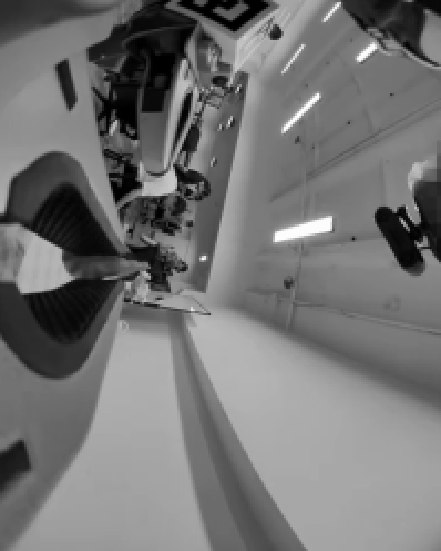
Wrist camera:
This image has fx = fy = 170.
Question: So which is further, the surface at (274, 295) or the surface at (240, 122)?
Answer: The surface at (240, 122)

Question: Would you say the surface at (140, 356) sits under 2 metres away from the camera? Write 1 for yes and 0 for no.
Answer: 1

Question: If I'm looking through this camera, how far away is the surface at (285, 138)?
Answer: Approx. 3.97 metres

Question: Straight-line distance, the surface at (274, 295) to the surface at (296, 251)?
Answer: Approx. 0.86 metres

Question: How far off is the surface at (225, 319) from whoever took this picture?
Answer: Approx. 2.42 metres

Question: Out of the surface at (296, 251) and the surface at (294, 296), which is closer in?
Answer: The surface at (294, 296)

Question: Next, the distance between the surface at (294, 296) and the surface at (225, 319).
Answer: Approx. 1.08 metres

